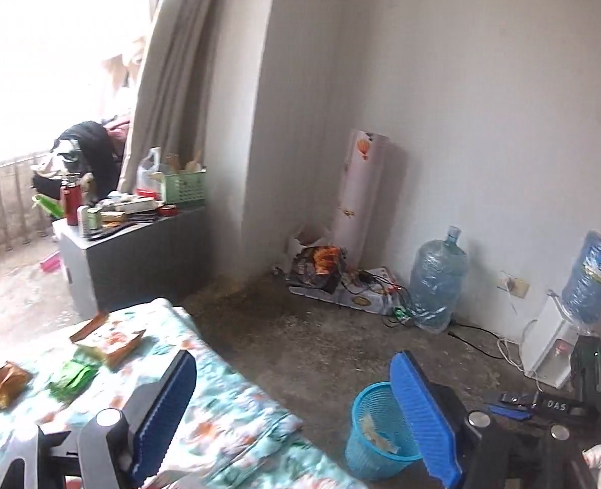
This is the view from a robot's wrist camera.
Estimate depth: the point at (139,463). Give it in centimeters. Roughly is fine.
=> 6 centimeters
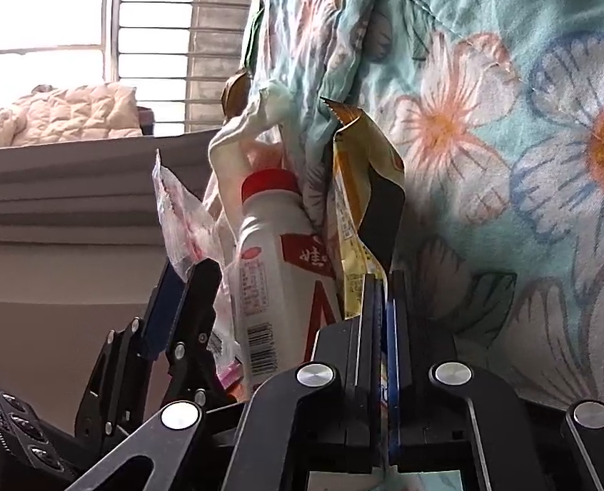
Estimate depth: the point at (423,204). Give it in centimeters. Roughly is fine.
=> 14 centimeters
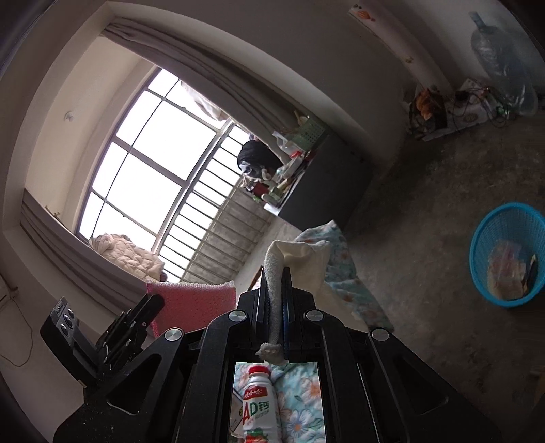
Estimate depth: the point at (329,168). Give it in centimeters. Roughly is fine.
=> 112 centimeters
